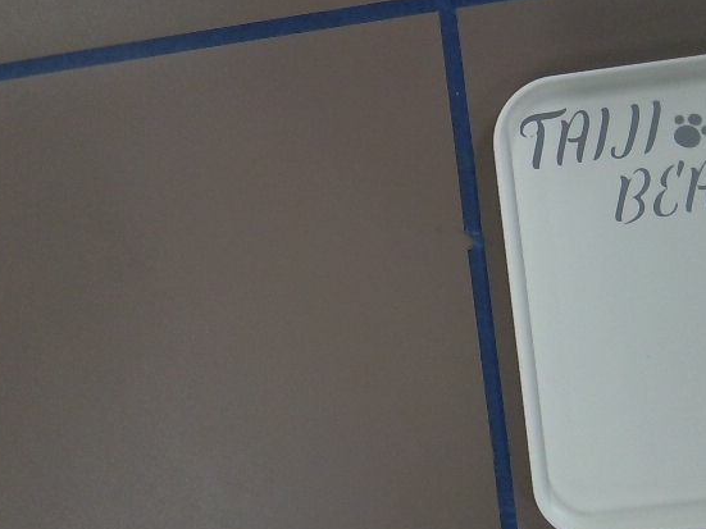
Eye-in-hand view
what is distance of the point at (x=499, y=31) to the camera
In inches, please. 13.1 inches
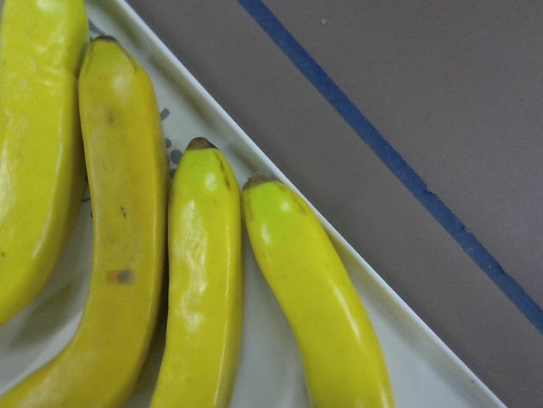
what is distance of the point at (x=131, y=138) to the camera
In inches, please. 6.6 inches
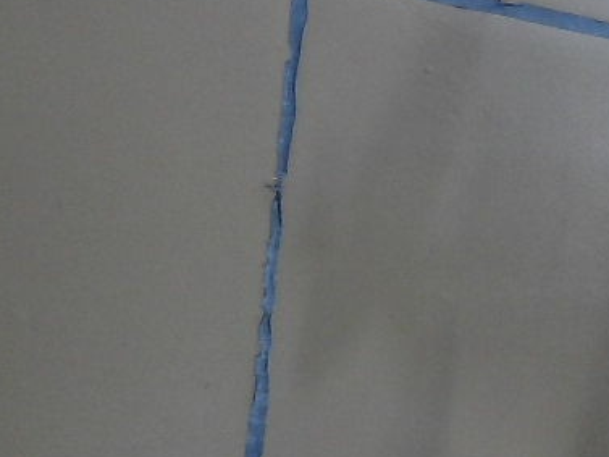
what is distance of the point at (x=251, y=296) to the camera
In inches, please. 14.3 inches
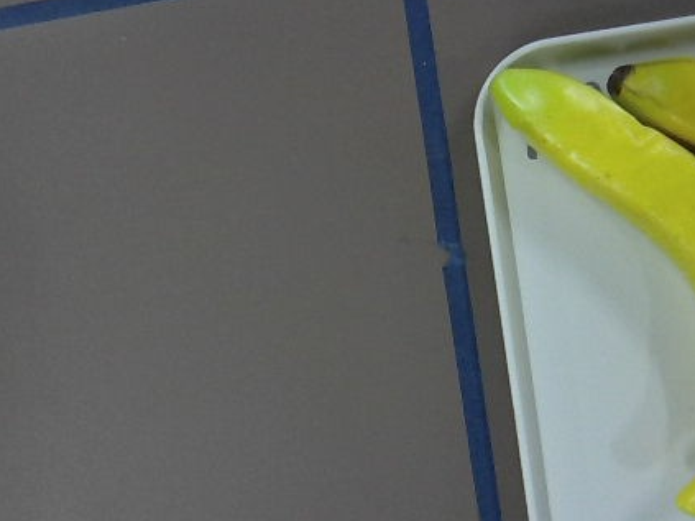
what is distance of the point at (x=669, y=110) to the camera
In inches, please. 11.8 inches
